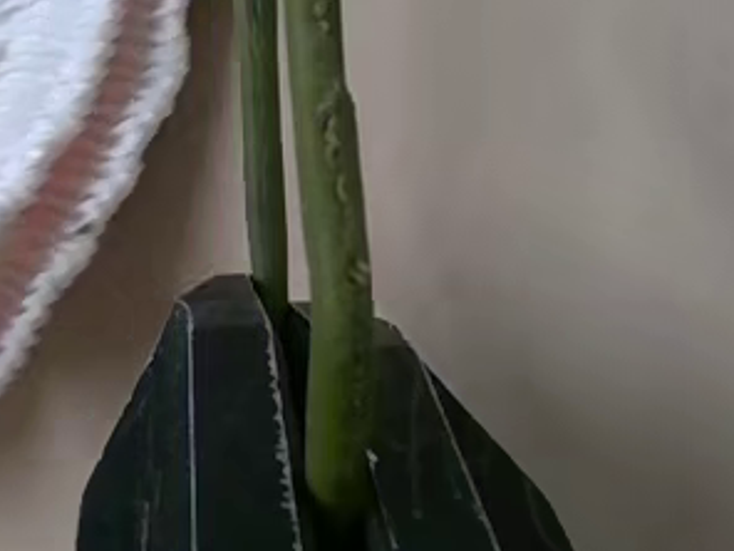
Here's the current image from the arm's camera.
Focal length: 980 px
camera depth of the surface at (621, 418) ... 4.4 inches.
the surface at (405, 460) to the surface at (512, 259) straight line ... 2.2 inches.
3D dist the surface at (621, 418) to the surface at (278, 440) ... 2.2 inches.
